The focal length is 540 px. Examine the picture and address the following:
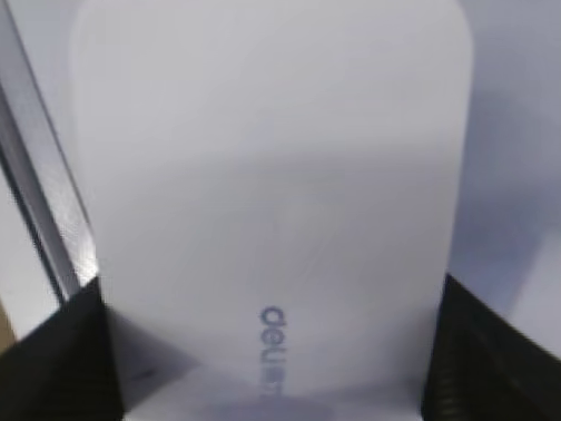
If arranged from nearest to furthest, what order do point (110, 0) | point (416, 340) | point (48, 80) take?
point (110, 0) < point (416, 340) < point (48, 80)

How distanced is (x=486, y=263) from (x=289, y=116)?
0.396 feet

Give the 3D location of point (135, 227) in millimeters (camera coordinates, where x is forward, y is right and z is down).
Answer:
(91, -24, 3)

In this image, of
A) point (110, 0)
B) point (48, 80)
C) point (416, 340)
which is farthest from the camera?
point (48, 80)

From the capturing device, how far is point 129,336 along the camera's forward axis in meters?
0.101

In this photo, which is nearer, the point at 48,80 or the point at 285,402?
the point at 285,402

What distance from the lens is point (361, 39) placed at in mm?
79

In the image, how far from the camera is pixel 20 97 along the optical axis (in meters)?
0.173

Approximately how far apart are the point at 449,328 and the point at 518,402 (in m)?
0.022

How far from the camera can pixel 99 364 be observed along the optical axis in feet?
0.316

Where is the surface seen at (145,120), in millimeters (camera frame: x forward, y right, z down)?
(84, -21, -14)

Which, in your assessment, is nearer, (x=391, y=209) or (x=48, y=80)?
(x=391, y=209)

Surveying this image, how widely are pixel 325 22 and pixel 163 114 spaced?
0.028 metres

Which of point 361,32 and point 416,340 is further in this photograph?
point 416,340

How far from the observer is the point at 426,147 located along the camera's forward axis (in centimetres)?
8.6

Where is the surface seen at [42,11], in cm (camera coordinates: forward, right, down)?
(16.1, -7.1, -5.9)

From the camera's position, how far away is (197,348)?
0.333 ft

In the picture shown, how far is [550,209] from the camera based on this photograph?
6.73 inches

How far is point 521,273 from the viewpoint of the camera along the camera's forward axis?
0.180 metres

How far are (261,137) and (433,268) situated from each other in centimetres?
3.8

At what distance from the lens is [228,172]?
8.7 cm

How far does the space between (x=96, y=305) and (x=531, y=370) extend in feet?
0.231

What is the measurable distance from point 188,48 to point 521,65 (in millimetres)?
115
